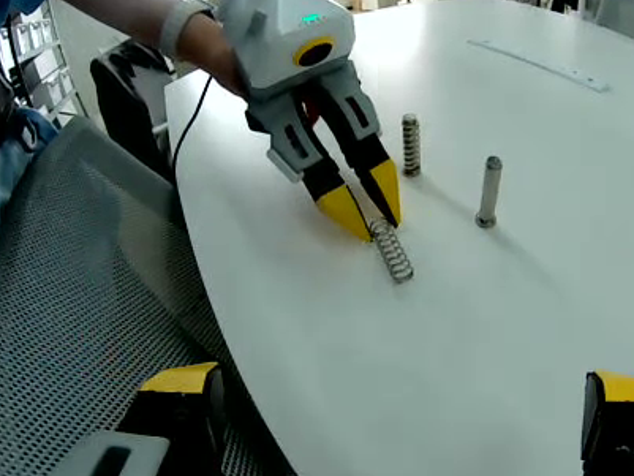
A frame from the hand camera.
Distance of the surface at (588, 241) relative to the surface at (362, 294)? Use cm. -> 18.1 centimeters.
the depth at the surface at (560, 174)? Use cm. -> 24.8 centimeters.
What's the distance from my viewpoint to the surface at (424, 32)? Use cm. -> 59.7 centimeters.
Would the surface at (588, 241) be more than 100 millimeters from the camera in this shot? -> Yep.
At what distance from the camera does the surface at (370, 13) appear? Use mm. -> 799 millimeters.
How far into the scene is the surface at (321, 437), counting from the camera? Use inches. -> 6.6 inches.
